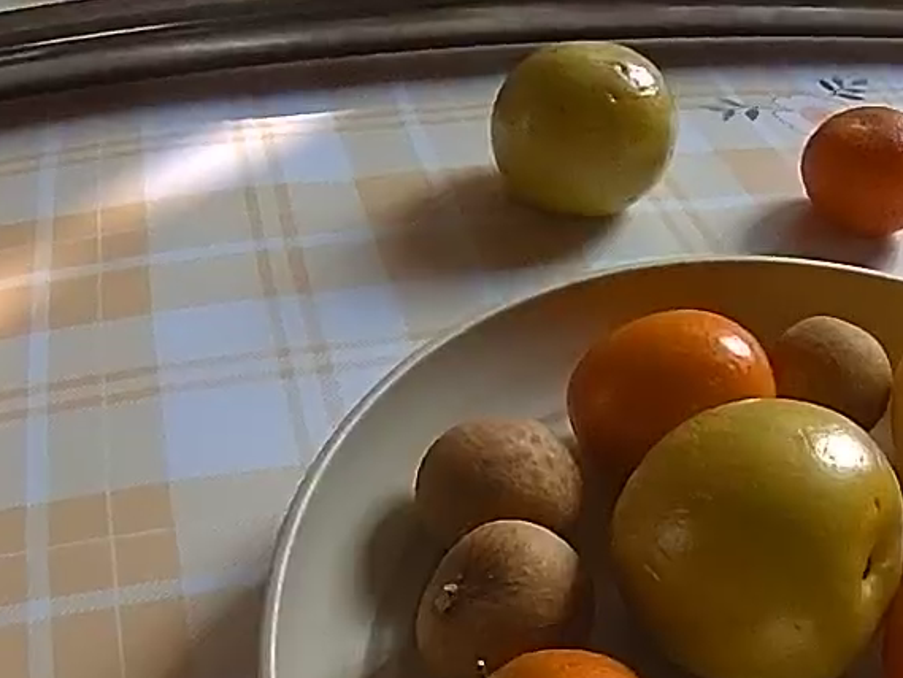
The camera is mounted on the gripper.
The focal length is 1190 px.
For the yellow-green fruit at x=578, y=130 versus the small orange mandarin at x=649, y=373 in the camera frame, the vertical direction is up.
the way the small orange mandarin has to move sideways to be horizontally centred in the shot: left.
